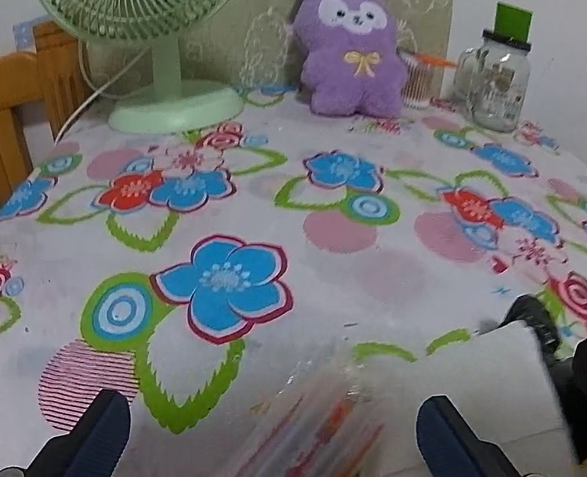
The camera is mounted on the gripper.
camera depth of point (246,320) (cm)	22.3
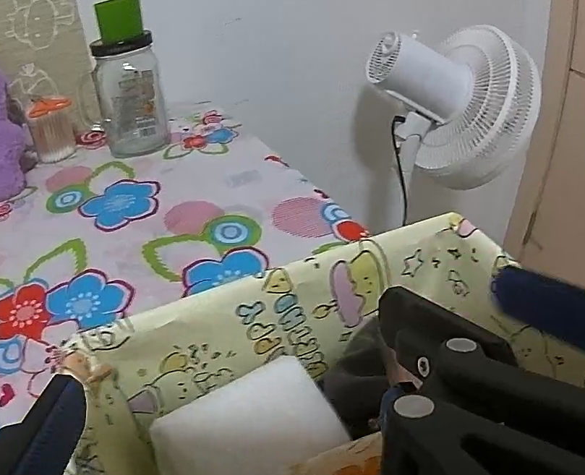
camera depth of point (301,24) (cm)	66.9
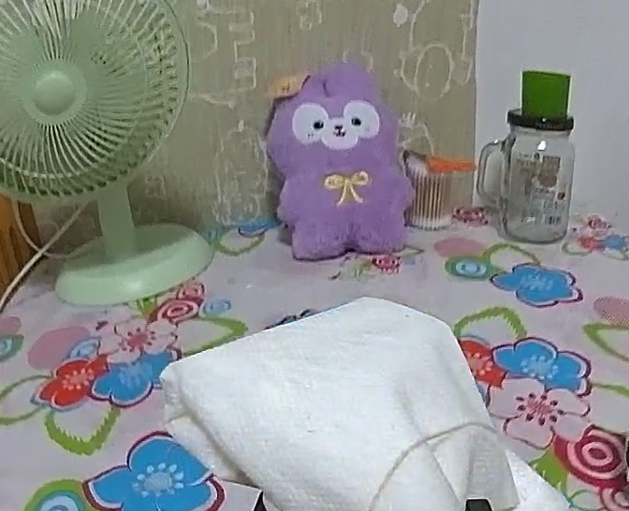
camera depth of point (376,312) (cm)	13.7
